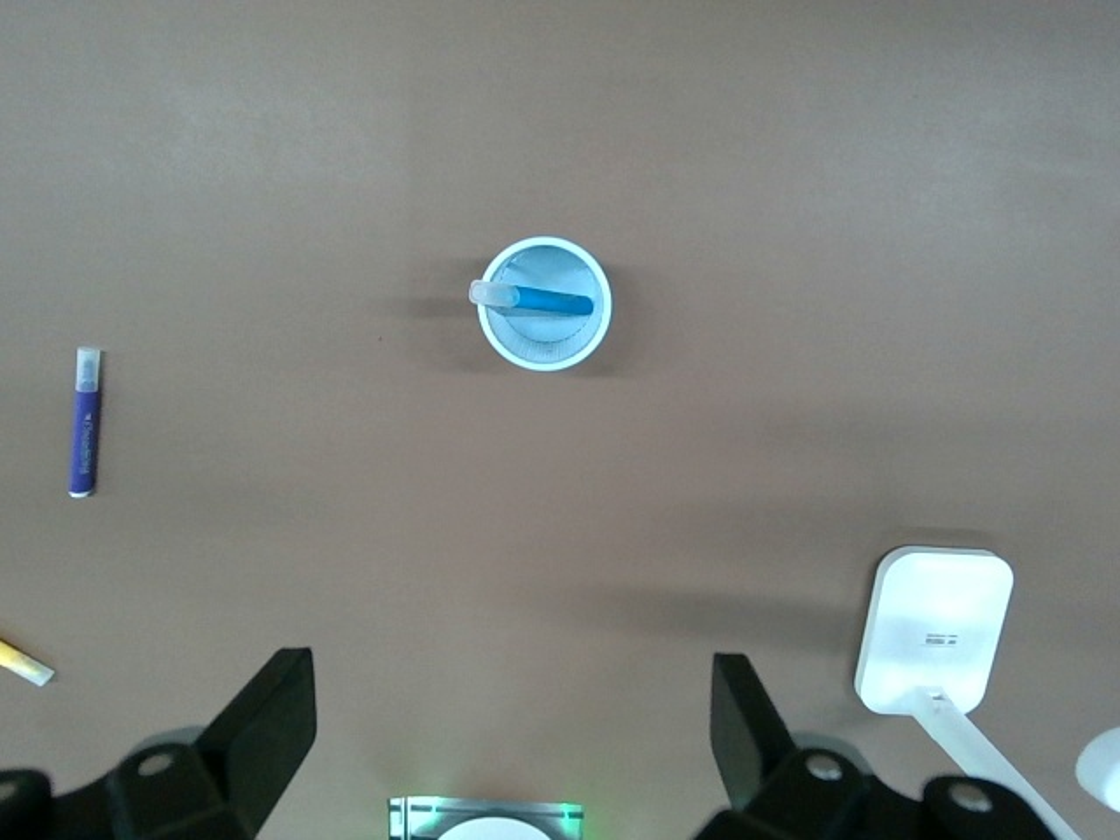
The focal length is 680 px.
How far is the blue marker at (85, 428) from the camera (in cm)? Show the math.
Physical size ≈ 13.1 cm
Edges: (81, 496), (90, 348)
Size in the image = √((90 - 81)² + (496 - 348)²) = 148 px
Depth = focal length · physical size / size in the image = 680 · 13.1 / 148 = 60.2 cm
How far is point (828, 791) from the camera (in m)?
0.099
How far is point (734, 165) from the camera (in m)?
0.526
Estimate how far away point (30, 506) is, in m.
0.595
